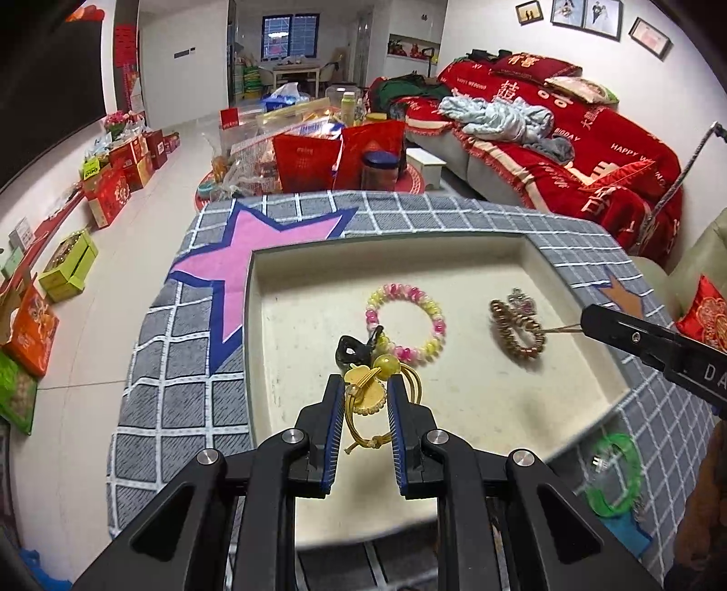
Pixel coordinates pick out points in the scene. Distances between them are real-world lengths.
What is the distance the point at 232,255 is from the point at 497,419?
0.276 meters

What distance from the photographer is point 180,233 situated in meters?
1.185

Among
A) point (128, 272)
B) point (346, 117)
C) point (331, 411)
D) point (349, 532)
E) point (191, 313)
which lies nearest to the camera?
point (331, 411)

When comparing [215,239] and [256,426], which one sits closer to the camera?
[256,426]

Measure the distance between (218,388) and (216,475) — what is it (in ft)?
0.421

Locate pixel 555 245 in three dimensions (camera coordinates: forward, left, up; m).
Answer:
(0.343, -0.281, 0.098)

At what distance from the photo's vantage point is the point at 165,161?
1.877 metres

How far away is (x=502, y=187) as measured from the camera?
1.133m

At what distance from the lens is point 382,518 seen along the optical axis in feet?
0.418

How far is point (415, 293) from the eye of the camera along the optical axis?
23.0 centimetres

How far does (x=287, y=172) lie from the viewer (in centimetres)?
59.1

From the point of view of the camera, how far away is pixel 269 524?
45 mm

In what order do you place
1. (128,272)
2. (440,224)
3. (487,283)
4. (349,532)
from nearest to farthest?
(349,532)
(487,283)
(440,224)
(128,272)

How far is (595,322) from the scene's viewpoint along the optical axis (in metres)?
0.116

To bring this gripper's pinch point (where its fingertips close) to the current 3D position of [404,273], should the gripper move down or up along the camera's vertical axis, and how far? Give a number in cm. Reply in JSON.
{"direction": "up", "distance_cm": 6.9}

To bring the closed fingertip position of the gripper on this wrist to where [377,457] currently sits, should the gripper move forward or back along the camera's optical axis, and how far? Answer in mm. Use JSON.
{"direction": "forward", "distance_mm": 21}

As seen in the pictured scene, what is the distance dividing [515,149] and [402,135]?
823 millimetres

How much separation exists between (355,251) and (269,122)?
823mm

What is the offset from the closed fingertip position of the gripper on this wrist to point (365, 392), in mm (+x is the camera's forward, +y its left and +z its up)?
(-8, 0, -2)

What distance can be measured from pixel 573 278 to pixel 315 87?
5694 mm

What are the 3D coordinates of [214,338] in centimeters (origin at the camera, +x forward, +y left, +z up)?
(19.4, 11.8, -2.1)

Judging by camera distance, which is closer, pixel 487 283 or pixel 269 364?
pixel 269 364

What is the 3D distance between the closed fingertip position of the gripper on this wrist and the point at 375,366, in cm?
1.0

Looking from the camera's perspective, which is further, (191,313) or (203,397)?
(191,313)

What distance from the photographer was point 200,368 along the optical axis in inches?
6.95

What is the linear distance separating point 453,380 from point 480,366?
27 millimetres

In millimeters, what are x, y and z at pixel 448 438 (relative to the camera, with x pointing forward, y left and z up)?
(77, -25, -39)
